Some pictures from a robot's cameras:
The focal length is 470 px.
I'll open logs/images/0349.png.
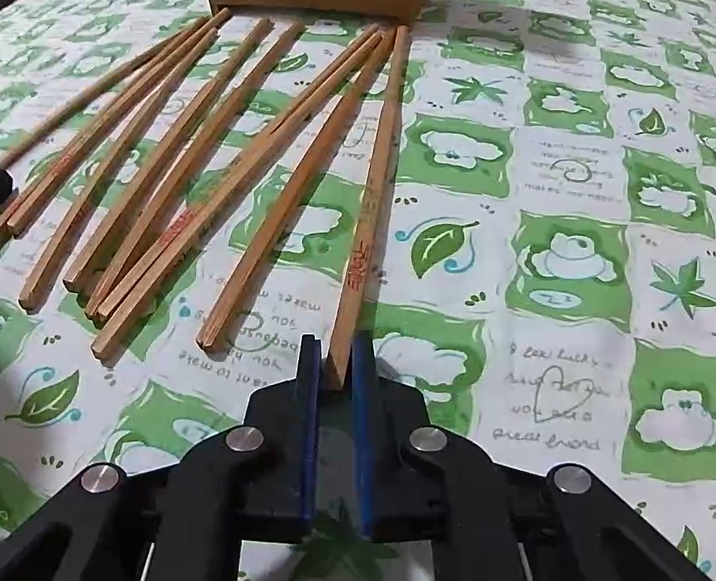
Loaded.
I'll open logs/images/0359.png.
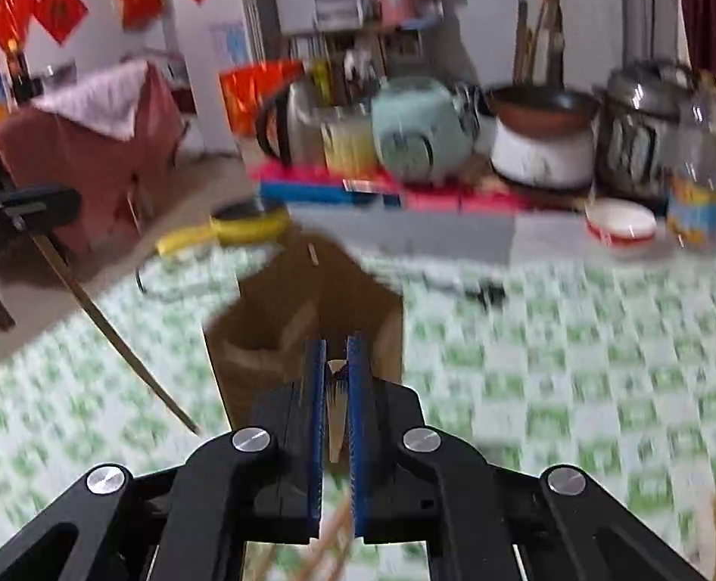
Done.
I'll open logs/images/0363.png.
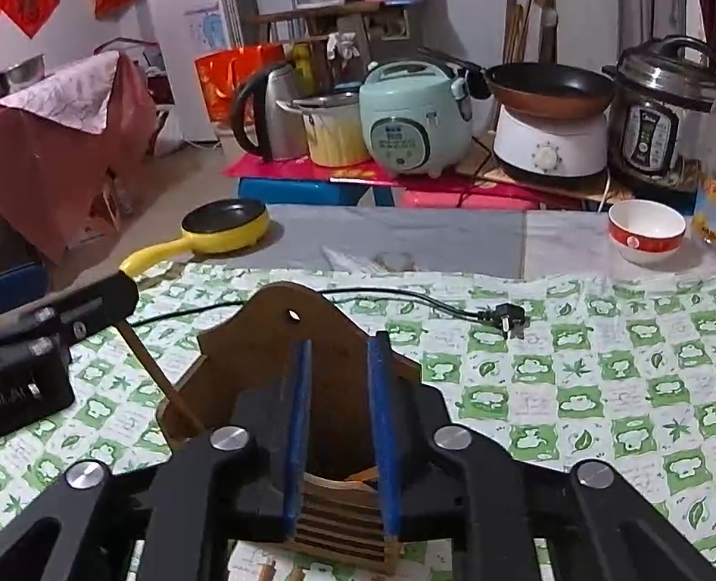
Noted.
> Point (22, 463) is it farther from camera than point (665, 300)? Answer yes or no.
no
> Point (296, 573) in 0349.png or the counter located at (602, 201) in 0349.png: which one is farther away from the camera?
The counter located at (602, 201) in 0349.png is farther.
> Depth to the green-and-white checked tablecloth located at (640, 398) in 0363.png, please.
Maybe 37.6 cm.
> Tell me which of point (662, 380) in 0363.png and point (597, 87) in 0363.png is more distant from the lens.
Point (597, 87) in 0363.png is farther.
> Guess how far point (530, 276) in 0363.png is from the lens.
Somewhere near 58.5 cm.
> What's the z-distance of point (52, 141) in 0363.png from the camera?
Looks like 134.3 cm.
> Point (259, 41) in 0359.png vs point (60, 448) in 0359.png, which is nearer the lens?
It looks like point (60, 448) in 0359.png is nearer.
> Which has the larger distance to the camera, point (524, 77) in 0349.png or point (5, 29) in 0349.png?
Point (5, 29) in 0349.png is the farther one.
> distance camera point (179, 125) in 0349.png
Looks like 18.8 cm.
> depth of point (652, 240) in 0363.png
The depth is 52.1 cm.
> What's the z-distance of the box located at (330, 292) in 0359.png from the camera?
About 36.2 cm from the camera.
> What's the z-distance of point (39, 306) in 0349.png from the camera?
About 14.1 cm from the camera.
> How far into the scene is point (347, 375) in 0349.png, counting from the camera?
12.7 cm.
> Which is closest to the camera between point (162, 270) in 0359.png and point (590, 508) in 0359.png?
I'd say point (590, 508) in 0359.png.
